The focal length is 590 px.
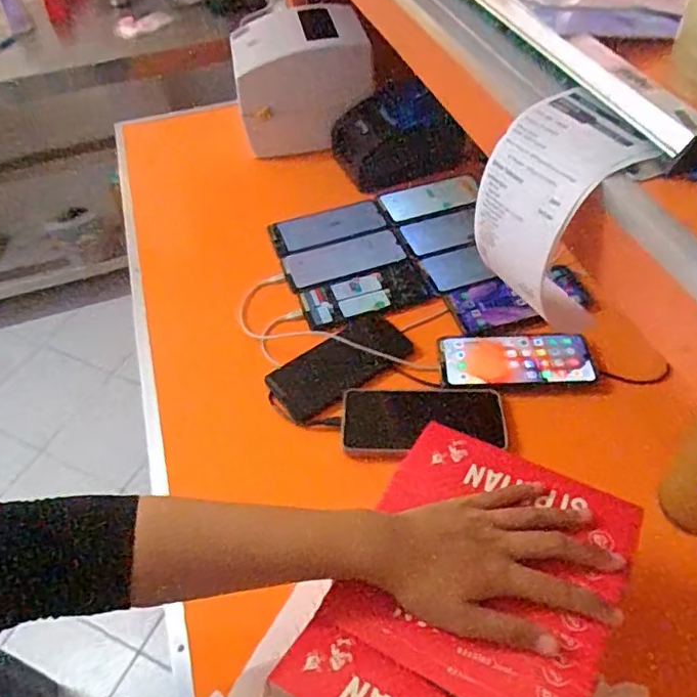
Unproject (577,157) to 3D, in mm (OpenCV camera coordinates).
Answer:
(137, -113, 346)

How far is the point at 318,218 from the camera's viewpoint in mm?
877

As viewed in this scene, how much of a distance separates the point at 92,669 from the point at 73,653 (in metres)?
0.055

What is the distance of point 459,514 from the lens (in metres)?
0.421

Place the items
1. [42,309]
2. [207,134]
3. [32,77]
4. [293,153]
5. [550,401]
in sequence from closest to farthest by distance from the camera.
[550,401], [293,153], [207,134], [32,77], [42,309]

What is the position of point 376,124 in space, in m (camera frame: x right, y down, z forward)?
(0.047, -0.357, 0.942)

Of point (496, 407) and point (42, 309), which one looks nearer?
point (496, 407)

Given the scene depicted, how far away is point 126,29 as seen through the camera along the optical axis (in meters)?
1.622

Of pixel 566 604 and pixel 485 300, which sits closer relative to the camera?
pixel 566 604

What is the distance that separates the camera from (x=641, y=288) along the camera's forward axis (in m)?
0.357

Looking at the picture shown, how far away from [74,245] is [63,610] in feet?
5.816

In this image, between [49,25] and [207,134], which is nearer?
[207,134]

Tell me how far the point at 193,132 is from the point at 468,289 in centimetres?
70.8

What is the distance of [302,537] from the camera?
402 mm

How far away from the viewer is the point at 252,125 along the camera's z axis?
977 mm

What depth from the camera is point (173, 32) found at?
1.714 metres

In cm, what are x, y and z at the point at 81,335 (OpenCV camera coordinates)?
(-89.2, -4.4, 201.3)

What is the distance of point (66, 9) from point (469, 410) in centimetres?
179.2

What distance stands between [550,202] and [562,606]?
0.264 metres

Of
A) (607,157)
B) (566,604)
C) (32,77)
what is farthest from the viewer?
(32,77)

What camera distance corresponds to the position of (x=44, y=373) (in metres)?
1.981

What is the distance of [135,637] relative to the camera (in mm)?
1324

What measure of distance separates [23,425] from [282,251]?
165.0cm
